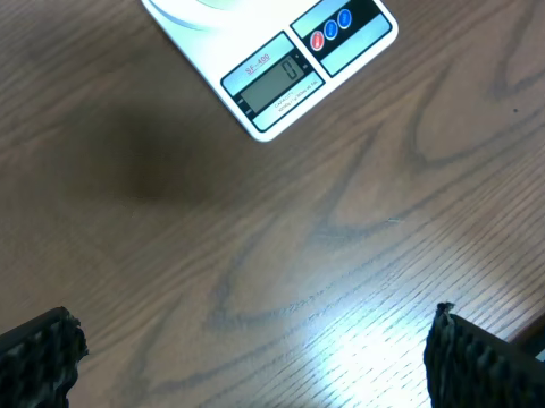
If you want to line up with the scale located at (274, 50), is it a left or a right move?
right
To have my jaws aim straight at the scale located at (274, 50), which way in my camera view: up or down?
up
What's the approach-axis offset to the scale located at (274, 50) from the fingertips? Report lengths in millimeters.
250 mm
